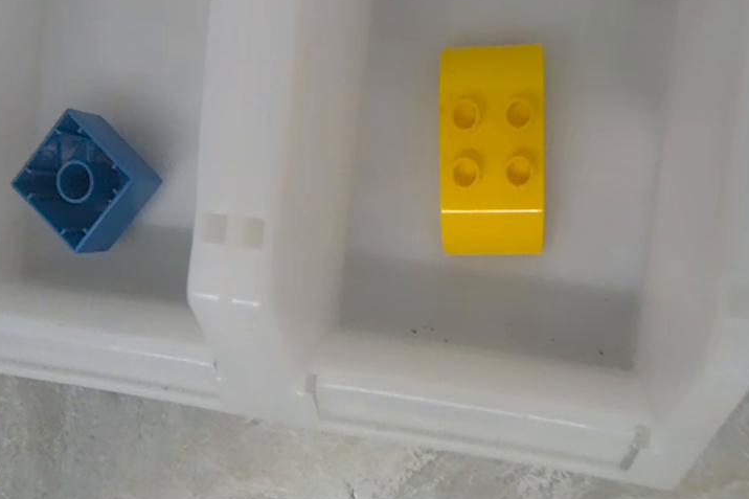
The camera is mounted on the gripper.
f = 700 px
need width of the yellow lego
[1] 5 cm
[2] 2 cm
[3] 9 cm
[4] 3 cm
4

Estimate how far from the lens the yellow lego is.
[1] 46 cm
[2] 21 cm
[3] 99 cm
2

